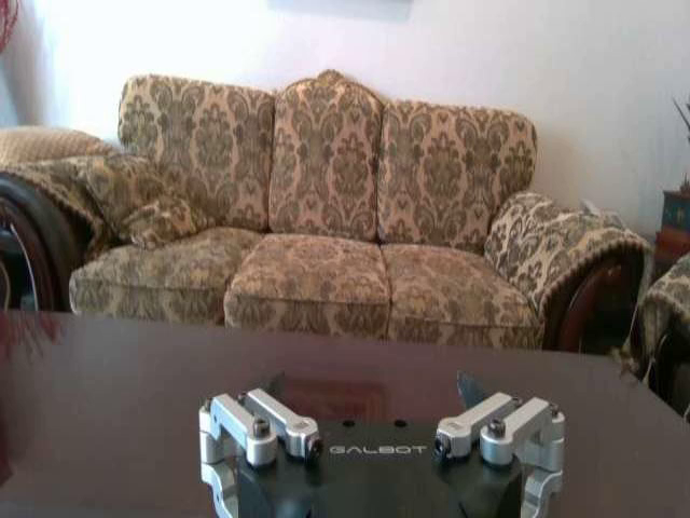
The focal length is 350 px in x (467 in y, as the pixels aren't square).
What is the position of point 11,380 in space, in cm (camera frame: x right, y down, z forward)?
(-60.1, 15.5, 61.9)

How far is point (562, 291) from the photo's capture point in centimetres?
116.5

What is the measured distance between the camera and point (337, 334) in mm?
1168

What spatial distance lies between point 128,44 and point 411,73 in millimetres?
1549

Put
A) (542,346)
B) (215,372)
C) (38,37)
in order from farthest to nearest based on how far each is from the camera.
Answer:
(38,37) → (542,346) → (215,372)

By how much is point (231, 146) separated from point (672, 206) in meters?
2.301

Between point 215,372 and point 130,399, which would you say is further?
point 215,372

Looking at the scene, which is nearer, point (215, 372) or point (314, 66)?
point (215, 372)

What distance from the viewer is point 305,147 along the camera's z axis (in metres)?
1.700

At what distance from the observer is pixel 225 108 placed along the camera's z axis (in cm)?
167.6

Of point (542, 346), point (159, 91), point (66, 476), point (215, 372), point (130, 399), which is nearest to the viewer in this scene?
point (66, 476)

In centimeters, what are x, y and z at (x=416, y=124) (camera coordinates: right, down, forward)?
(32.2, -50.0, 168.0)

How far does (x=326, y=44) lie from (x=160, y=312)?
134.2 cm

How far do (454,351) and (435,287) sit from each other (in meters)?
0.443

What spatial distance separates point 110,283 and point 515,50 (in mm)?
2056

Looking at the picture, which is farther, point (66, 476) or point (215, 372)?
point (215, 372)

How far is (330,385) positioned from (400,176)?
1.161 m

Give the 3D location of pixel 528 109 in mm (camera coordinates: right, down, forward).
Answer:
(994, -642, 1939)

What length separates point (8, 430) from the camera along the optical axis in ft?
1.731

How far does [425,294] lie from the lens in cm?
121.8

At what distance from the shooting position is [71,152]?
1617 millimetres

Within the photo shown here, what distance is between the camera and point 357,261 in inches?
55.25

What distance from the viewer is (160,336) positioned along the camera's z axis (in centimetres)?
77.9
